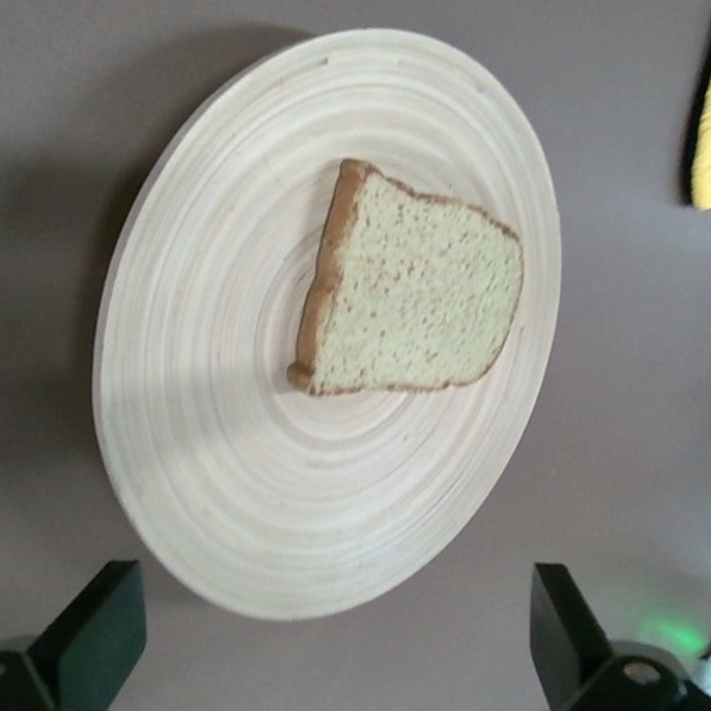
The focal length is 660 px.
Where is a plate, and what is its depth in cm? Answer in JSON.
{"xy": [255, 499], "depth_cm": 33.2}
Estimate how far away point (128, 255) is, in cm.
23.5
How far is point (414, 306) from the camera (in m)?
0.360
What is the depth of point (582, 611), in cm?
12.6
